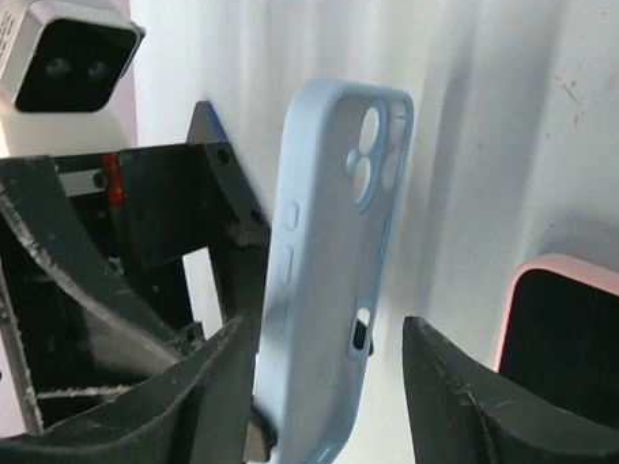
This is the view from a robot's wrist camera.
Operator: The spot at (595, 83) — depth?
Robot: 0.162 metres
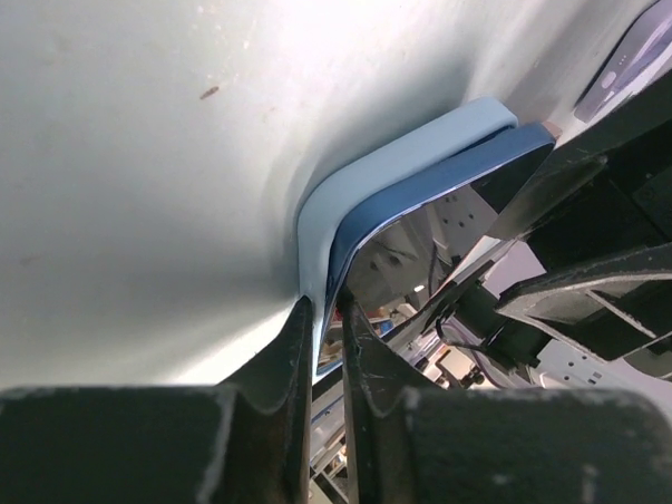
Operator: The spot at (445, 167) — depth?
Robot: 0.118 metres
